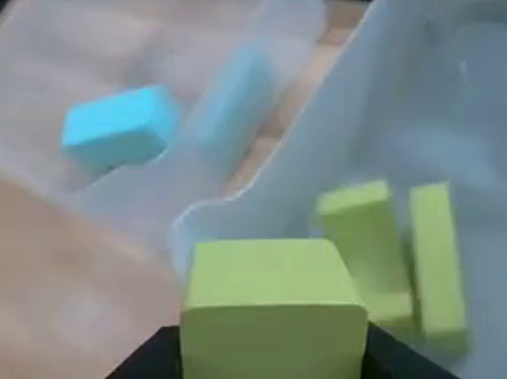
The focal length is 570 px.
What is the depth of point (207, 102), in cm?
28.0
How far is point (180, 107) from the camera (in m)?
0.35
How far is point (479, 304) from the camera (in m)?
0.23
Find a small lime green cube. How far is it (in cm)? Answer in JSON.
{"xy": [273, 311], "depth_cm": 9.0}
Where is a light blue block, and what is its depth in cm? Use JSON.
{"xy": [121, 126], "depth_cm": 31.3}
